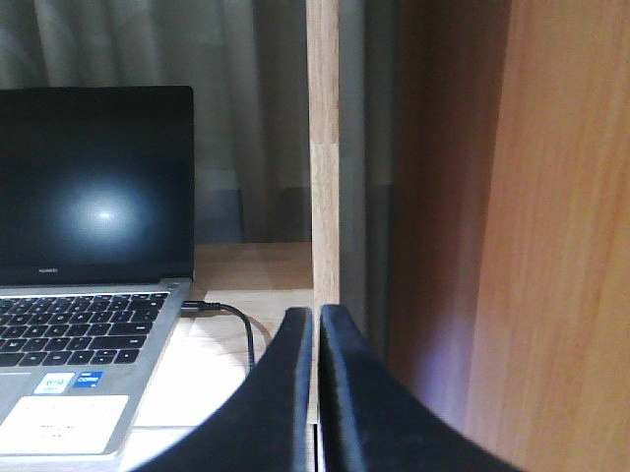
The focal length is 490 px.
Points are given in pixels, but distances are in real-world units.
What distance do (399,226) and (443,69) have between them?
284 millimetres

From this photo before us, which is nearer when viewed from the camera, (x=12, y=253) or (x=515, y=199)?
(x=515, y=199)

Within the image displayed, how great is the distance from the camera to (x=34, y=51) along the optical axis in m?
0.60

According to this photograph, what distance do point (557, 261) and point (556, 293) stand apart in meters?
0.02

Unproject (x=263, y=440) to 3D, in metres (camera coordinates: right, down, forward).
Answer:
(-0.007, 0.029, 0.064)

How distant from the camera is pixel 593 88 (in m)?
0.27

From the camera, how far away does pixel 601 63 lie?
267 mm

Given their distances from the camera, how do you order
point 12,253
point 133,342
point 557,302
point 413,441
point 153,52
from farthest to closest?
1. point 153,52
2. point 12,253
3. point 133,342
4. point 557,302
5. point 413,441

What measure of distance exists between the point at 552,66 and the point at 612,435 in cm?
22.6

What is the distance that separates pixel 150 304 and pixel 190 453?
0.44 metres

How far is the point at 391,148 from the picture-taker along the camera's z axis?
0.71 meters

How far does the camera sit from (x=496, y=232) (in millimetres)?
391

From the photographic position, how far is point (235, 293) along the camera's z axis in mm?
516

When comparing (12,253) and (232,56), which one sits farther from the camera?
(232,56)

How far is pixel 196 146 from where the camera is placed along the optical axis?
25.35 inches

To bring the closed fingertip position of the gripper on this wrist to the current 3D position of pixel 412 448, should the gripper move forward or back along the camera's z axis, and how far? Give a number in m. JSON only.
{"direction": "back", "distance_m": 0.058}

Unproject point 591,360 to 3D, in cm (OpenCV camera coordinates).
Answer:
(16.9, 8.6, 30.1)

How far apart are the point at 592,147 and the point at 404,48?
1.346 ft

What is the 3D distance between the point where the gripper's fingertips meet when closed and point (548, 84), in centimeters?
26.4

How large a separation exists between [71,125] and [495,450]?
0.50 metres

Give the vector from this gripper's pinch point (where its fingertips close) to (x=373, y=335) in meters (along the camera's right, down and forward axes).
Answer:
(0.094, 0.158, 0.677)

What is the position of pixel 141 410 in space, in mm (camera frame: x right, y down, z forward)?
(-127, 138, 355)

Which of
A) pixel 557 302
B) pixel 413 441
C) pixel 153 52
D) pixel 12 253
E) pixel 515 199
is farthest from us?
pixel 153 52

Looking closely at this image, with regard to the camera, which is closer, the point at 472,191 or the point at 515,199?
the point at 515,199

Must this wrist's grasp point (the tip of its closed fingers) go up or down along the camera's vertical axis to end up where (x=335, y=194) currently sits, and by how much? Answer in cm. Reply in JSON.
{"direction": "up", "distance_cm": 4.6}

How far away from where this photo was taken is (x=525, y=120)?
1.129ft

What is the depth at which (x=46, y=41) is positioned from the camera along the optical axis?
59.9 cm
